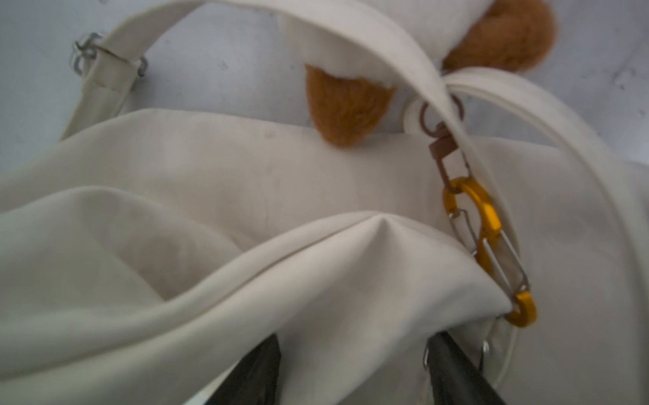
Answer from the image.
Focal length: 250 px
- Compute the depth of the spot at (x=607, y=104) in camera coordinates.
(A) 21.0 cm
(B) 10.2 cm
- (B) 10.2 cm
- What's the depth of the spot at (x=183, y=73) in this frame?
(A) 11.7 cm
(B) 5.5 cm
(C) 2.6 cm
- (A) 11.7 cm
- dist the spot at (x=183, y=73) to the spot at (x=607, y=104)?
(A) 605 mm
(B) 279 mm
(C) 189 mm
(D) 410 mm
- (C) 189 mm
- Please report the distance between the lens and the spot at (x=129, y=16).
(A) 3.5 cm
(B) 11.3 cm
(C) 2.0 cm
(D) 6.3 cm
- (B) 11.3 cm
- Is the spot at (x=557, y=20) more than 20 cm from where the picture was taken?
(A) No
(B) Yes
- (A) No
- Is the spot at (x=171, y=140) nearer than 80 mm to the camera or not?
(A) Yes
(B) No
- (B) No
